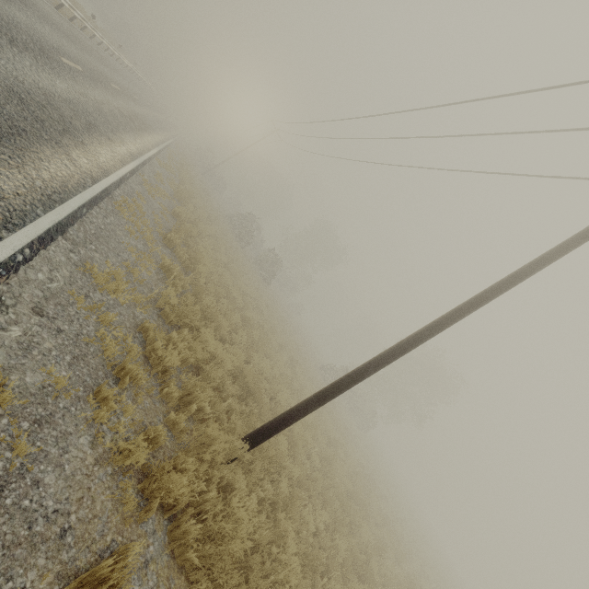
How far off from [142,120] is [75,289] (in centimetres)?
1984

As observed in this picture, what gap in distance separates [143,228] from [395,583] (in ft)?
46.5

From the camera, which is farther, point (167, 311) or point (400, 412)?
point (400, 412)

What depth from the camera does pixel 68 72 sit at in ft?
32.5

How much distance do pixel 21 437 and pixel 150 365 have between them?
240 cm

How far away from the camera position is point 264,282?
98.4 ft

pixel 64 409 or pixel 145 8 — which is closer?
pixel 64 409

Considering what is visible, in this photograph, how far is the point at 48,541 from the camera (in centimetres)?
241

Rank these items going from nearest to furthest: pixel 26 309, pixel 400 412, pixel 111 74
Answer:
pixel 26 309 < pixel 111 74 < pixel 400 412

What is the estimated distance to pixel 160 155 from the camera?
1933cm

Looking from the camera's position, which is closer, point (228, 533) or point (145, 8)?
point (228, 533)

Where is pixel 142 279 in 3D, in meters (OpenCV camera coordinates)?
(-3.42, -0.34, 6.61)

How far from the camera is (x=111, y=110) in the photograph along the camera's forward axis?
12609mm

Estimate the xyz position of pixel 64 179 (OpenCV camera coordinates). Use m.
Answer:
(-4.46, -2.24, 5.72)

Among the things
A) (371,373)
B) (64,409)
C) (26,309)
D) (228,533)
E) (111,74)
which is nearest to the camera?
(64,409)

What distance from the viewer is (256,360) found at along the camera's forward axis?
1072cm

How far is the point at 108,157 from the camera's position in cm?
880
